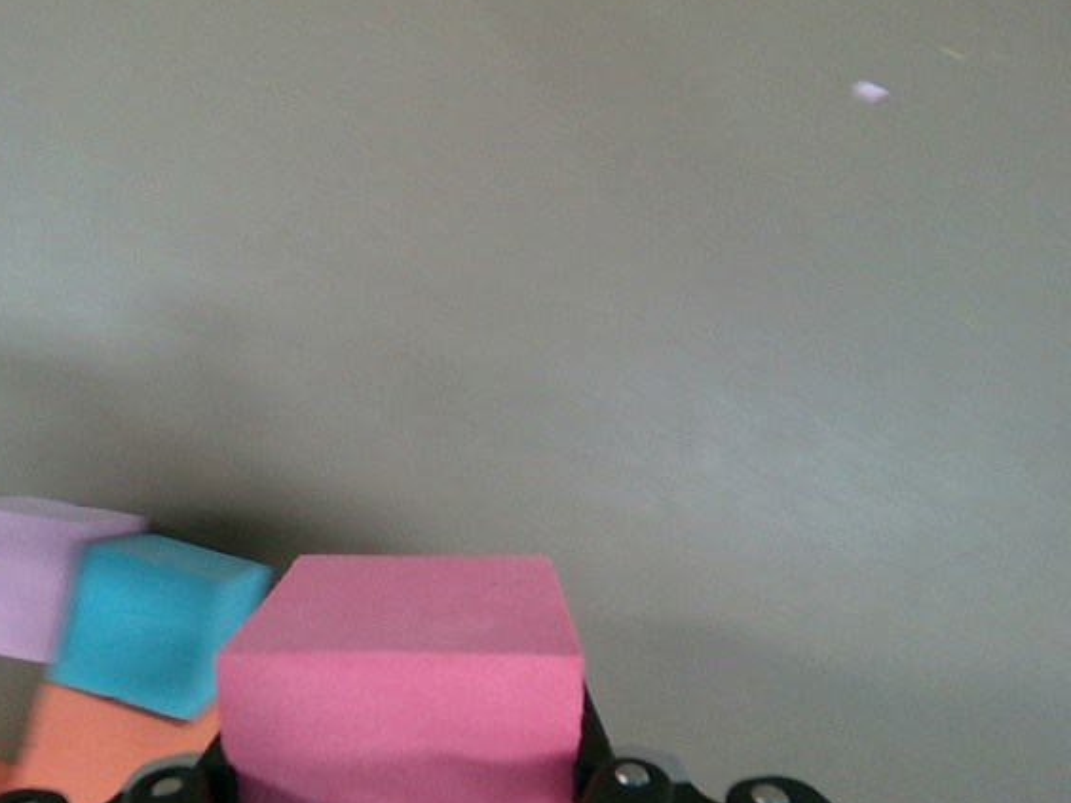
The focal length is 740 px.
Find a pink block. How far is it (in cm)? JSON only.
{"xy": [401, 691], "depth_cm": 12.0}
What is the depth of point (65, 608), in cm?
29.0
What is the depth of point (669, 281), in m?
0.358
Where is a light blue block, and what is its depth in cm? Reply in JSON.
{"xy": [156, 606], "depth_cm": 29.0}
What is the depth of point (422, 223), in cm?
36.3
